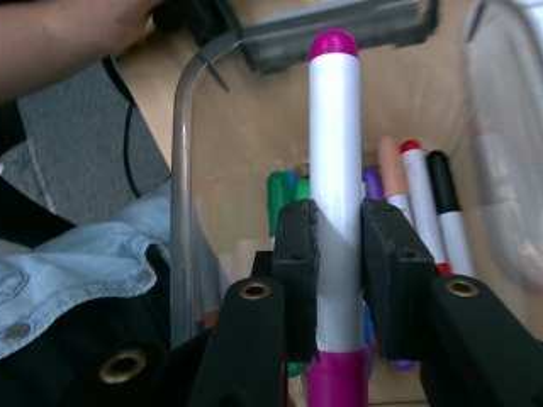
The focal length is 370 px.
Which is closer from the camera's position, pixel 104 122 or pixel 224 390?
pixel 224 390

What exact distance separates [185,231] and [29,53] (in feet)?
0.845

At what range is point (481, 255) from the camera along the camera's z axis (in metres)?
0.237

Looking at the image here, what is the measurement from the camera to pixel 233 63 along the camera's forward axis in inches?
7.35

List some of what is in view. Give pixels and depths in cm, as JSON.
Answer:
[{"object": "markers", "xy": [435, 195], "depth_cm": 23.9}]

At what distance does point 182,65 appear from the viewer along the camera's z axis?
0.351 metres

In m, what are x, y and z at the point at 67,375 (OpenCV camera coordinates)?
(-0.149, 0.126, 0.284)

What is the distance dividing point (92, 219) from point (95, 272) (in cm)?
84.8

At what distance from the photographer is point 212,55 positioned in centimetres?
17.9

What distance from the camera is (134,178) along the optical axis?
111.3cm

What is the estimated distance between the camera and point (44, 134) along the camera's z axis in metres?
1.258

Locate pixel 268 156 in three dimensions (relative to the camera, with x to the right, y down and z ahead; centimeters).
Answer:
(-0.1, -3.6, 28.8)

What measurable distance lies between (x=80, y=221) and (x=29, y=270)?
85.0 cm

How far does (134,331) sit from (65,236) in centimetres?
19.7

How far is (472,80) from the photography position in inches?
7.20

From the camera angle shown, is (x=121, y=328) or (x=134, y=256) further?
(x=134, y=256)

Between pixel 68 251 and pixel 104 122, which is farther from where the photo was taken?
pixel 104 122

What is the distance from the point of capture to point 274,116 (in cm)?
25.7
